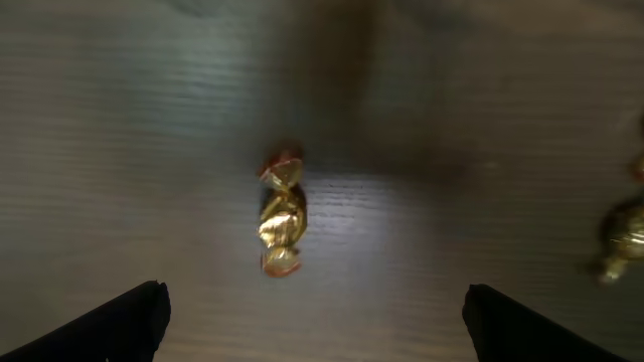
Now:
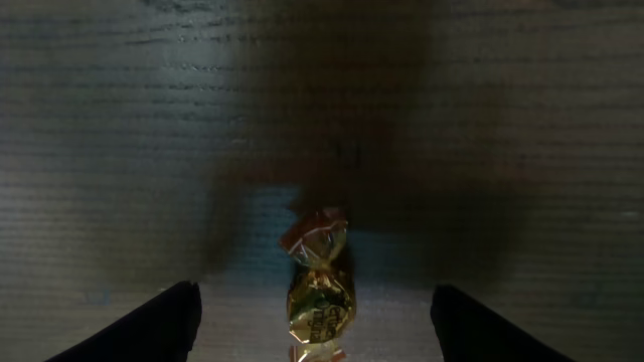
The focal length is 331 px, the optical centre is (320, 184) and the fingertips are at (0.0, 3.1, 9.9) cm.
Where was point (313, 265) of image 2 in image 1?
[277, 188]
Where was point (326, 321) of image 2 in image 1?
[285, 227]
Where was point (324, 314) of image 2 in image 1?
[283, 222]
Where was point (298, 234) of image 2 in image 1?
[267, 167]
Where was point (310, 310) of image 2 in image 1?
[274, 218]
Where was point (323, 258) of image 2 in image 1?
[284, 185]
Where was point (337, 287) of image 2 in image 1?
[292, 204]
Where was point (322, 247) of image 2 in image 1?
[283, 177]
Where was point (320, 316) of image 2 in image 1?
[281, 223]
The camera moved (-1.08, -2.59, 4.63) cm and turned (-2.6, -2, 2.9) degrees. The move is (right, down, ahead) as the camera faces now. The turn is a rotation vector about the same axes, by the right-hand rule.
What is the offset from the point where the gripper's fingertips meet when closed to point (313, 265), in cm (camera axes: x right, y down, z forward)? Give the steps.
Match in image 1: (277, 188)
Lens distortion: small
Corrected for the turn = (277, 188) rotated by (2.6, 2, -2.9) degrees = (289, 175)
Parallax in y = 175 − 265 = -90 px
Pixels from centre = 175 − 184 = -9 px
Depth = (focal length × move down − pixels from centre × move ahead) / parallax = (331 × (-2.59) − (-9) × 4.63) / (-90) = (-857.29 − (-41.67)) / (-90) = -815.62 / (-90) = 9.1 cm
Right of the camera = (x − centre x) × depth / focal length = (313 − 320) × 9.1 / 331 = -0.2 cm
Down from the camera = (y − centre y) × depth / focal length = (265 − 184) × 9.1 / 331 = 2.2 cm
Offset = (right, down, depth) − fingertips = (-0.2, 2.2, 9.1) − (0.0, 3.1, 9.9) = (-0.2, -0.9, -0.8) cm
Between the fingers? maybe
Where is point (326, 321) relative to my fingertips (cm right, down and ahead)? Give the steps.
Match in image 1: (285, 227)
Lens distortion: small
Corrected for the turn = (285, 227) rotated by (2.6, 2, -2.9) degrees = (299, 213)
Parallax in y = 213 − 321 = -108 px
Pixels from centre = 213 − 184 = 29 px
Depth = (focal length × move down − pixels from centre × move ahead) / parallax = (331 × (-2.59) − 29 × 4.63) / (-108) = (-857.29 − 134.27) / (-108) = -991.56 / (-108) = 9.2 cm
Right of the camera = (x − centre x) × depth / focal length = (326 − 320) × 9.2 / 331 = 0.2 cm
Down from the camera = (y − centre y) × depth / focal length = (321 − 184) × 9.2 / 331 = 3.8 cm
Offset = (right, down, depth) − fingertips = (0.2, 3.8, 9.2) − (0.0, 3.1, 9.9) = (0.2, 0.7, -0.7) cm
Between the fingers? yes
